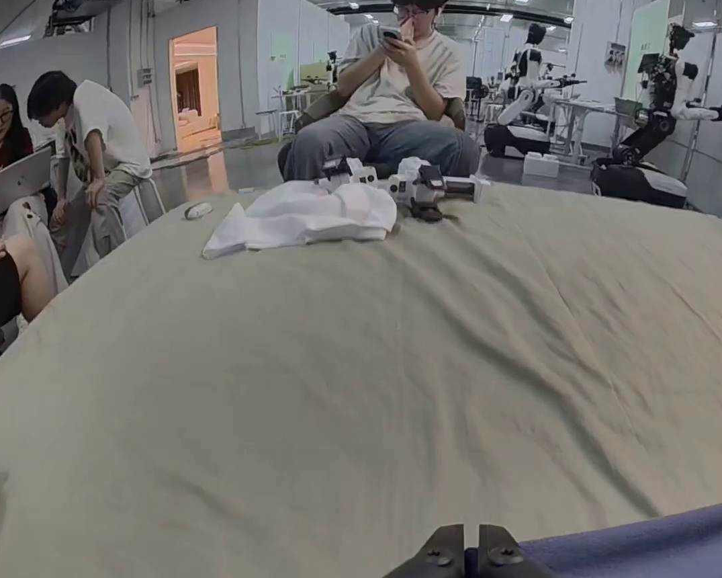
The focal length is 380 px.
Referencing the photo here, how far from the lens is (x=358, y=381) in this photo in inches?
13.35

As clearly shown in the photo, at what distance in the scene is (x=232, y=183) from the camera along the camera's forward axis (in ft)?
12.710

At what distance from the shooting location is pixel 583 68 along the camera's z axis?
4.334 metres

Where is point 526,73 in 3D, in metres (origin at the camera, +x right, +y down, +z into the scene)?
(1.489, -2.295, 3.318)

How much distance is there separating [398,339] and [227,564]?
262 mm

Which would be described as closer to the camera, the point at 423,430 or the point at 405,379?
the point at 423,430

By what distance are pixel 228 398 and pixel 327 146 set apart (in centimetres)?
93.1

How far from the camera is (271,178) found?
3730 mm

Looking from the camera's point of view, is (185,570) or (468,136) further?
(468,136)

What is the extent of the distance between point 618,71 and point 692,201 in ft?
9.676

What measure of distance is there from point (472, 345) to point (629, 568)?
0.911 ft

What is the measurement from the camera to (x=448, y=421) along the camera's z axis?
285 mm

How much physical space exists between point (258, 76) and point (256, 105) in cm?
52.1

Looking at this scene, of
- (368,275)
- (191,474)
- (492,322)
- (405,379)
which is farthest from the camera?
(368,275)

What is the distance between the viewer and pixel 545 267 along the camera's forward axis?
0.511 meters

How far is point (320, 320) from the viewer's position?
1.417 ft

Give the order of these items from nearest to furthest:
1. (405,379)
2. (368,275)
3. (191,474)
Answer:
(191,474) → (405,379) → (368,275)

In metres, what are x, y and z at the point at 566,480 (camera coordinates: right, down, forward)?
(0.143, 0.136, 0.219)

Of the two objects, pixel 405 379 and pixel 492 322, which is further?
pixel 492 322

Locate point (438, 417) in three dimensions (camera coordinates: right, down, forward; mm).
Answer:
(61, 104, 291)

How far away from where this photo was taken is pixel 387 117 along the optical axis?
131.6 centimetres

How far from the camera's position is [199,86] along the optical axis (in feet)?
20.376

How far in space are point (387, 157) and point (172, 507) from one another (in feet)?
3.995
